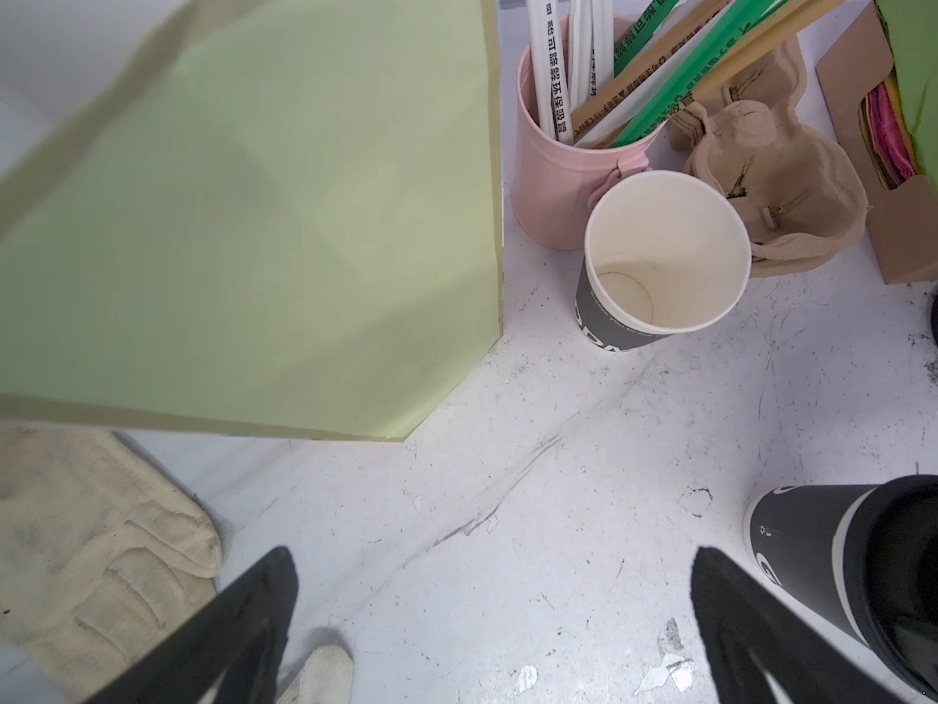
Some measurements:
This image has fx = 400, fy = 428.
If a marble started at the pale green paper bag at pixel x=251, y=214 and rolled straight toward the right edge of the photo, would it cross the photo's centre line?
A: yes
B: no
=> A: yes
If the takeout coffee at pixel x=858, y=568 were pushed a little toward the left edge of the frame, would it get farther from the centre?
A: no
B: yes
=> A: no
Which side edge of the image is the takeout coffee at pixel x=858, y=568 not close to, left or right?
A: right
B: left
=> B: left
